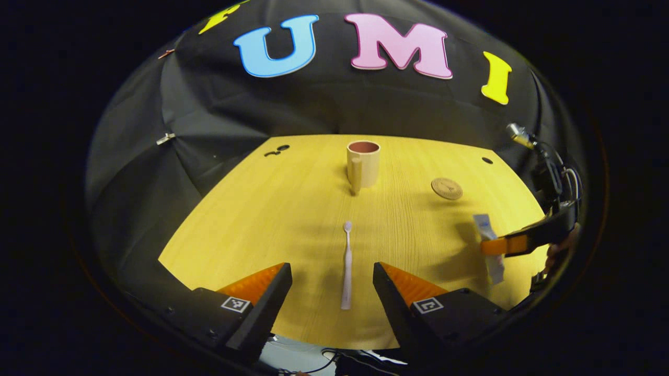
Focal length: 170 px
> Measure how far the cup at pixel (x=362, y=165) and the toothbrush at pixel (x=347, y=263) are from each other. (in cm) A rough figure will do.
22 centimeters
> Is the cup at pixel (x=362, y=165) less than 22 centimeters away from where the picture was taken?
No
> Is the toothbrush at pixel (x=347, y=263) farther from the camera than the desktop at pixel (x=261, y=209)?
No
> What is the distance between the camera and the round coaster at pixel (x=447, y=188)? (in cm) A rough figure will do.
36 centimeters
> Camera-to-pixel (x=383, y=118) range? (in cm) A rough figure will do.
56 centimeters
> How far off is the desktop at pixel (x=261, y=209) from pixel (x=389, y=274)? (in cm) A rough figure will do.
31 centimeters
